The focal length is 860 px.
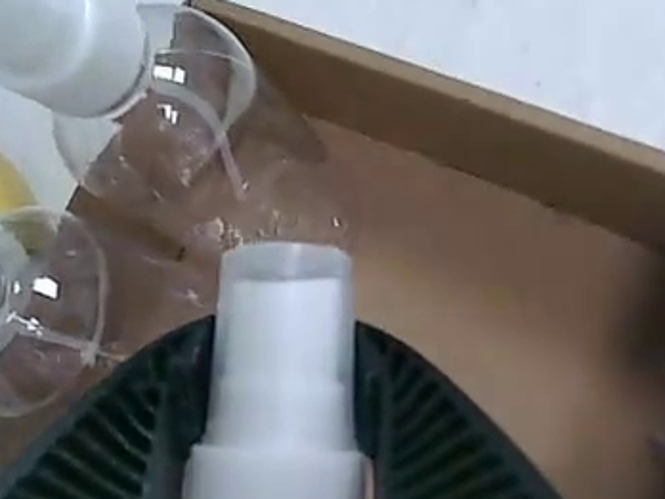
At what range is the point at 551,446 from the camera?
21.6 cm

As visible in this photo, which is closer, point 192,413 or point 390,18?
point 192,413

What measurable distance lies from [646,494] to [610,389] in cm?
2.6

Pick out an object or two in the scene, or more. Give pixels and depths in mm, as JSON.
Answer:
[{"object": "box", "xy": [545, 312], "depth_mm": 227}]

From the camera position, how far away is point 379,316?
238 millimetres

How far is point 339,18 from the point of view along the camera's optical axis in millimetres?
273

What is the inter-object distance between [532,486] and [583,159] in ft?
0.361

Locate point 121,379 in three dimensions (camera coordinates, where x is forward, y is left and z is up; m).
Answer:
(0.119, 0.029, -0.018)

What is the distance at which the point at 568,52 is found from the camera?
247 mm

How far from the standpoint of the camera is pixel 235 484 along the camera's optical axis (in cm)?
11.9

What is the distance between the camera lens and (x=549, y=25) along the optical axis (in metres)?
0.251

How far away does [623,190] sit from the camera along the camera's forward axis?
0.198 meters

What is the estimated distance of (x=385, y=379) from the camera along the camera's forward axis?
0.406 feet

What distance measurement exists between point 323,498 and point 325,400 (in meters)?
0.014

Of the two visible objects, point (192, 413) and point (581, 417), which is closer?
point (192, 413)

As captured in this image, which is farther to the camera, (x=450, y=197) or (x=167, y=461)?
(x=450, y=197)

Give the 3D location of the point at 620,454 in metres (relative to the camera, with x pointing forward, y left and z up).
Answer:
(0.211, -0.070, -0.050)

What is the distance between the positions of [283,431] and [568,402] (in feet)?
0.381
